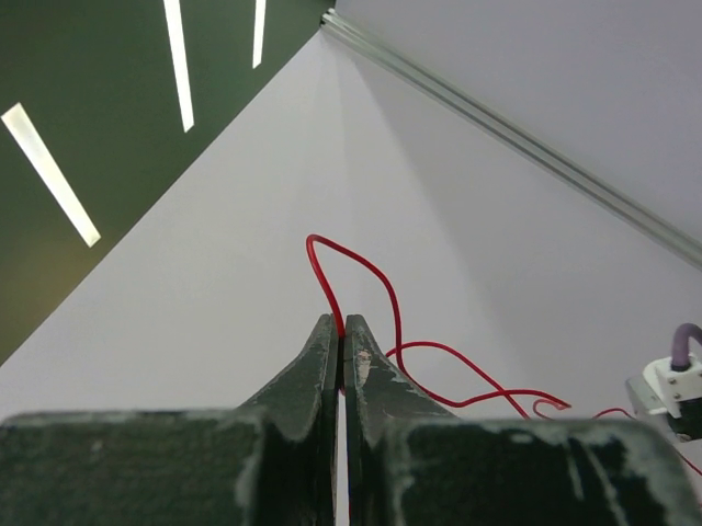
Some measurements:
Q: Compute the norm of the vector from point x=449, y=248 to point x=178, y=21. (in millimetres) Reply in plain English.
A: The 3D distance between point x=449, y=248 and point x=178, y=21 comes to 1995 mm.
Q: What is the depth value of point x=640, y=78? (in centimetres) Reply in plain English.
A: The camera sees point x=640, y=78 at a depth of 70.0 cm.
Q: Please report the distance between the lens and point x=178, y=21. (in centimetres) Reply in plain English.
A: In camera coordinates, point x=178, y=21 has a depth of 215.8 cm.
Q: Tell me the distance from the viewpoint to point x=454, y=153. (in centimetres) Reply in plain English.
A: Relative to the camera, point x=454, y=153 sits at a depth of 85.6 cm.
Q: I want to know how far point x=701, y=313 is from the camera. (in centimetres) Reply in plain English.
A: The distance from the camera to point x=701, y=313 is 83.9 cm.
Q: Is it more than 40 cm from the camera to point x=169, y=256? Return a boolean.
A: True
